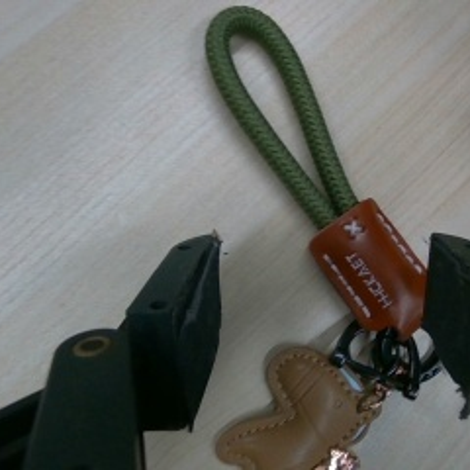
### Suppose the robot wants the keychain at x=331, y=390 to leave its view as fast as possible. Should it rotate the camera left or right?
Left.

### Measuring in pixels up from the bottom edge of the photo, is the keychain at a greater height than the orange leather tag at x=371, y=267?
No.

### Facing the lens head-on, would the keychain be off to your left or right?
Left.

